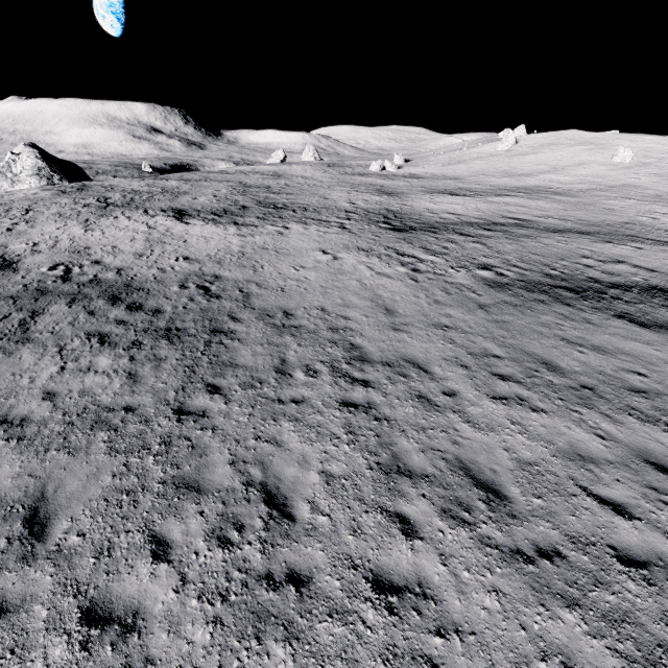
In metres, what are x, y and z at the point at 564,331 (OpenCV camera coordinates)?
(8.63, -0.10, 12.52)

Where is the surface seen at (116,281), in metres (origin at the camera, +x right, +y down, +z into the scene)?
(-10.21, -2.47, 15.66)

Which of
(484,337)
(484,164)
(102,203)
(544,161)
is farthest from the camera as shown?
(484,164)

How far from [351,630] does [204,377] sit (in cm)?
687

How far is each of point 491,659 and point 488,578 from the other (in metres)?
1.00

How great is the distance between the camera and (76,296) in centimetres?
1399

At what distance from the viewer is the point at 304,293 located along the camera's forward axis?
1498 centimetres

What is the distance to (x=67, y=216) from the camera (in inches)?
1096

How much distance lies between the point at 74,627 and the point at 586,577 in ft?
24.7

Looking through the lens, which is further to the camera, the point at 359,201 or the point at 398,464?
the point at 359,201

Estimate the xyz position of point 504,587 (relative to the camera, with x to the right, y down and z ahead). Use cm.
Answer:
(261, 387, 511)

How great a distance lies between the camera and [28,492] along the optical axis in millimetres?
6258

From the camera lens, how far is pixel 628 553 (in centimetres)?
559

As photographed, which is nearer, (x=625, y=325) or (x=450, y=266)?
(x=625, y=325)

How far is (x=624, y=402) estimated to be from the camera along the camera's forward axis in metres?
9.02

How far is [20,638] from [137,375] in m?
5.96

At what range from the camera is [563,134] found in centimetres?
7381

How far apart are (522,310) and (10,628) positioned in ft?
53.7

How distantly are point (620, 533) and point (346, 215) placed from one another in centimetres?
3056

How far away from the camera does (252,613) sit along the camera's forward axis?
474cm

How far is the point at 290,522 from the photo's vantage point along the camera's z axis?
590 cm

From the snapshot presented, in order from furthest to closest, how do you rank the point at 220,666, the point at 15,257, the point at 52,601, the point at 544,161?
the point at 544,161, the point at 15,257, the point at 52,601, the point at 220,666

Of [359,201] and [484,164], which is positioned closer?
[359,201]
